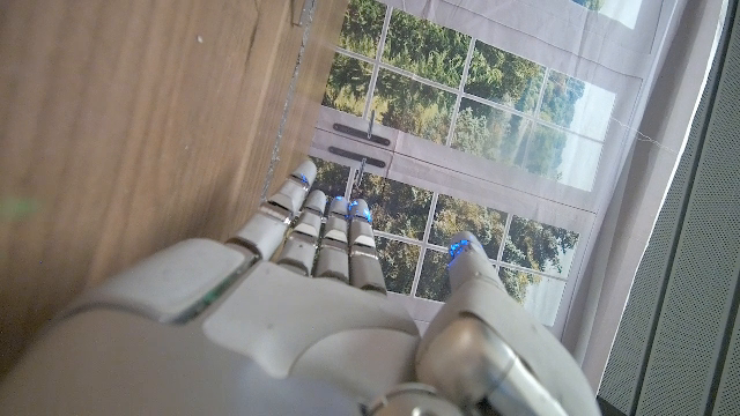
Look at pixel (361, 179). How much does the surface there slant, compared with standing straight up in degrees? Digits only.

1

